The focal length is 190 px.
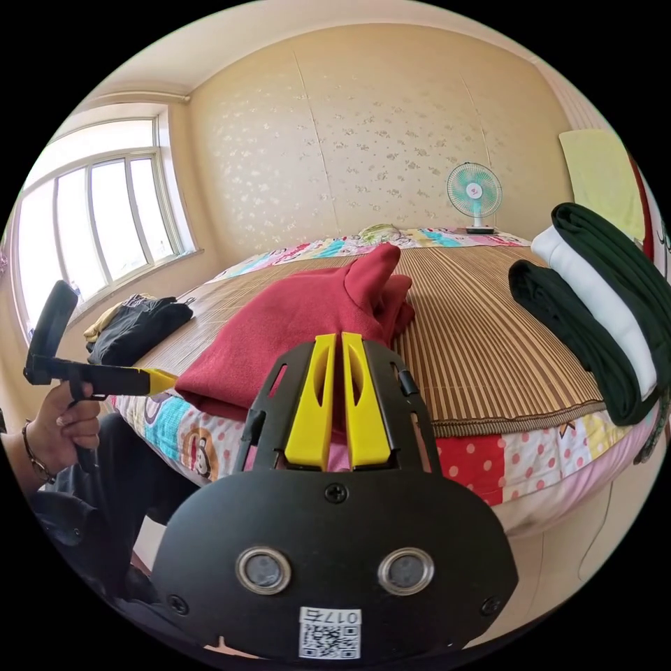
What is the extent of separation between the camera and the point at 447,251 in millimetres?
693

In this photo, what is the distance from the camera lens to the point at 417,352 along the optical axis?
0.23 metres

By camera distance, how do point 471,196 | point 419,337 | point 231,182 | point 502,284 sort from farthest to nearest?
point 231,182 → point 471,196 → point 502,284 → point 419,337

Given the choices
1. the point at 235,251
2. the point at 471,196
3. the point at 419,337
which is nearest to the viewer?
the point at 419,337

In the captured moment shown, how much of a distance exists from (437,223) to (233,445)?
1.85m

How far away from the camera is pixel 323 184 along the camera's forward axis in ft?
4.46

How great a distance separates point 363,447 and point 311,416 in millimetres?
23

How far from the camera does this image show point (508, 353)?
19.5 cm

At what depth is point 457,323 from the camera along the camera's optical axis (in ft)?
0.89

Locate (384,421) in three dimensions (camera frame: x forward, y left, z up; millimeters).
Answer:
(69, -18, -31)

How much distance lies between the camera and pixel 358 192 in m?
1.35

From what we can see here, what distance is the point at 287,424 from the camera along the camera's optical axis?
0.07 meters

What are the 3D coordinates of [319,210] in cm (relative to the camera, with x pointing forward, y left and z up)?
(150.7, 15.4, 115.2)

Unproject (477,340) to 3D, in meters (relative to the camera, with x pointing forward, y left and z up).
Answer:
(0.229, -0.196, 0.000)

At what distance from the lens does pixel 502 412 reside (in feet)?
0.44

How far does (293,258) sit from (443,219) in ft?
4.15

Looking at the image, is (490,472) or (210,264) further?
(210,264)

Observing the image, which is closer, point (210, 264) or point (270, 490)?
point (270, 490)

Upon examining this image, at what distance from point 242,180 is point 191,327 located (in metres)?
1.86

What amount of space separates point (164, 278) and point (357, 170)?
6.316 feet

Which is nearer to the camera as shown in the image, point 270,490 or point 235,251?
point 270,490

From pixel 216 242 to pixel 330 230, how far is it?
135.9 centimetres

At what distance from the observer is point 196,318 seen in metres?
0.56
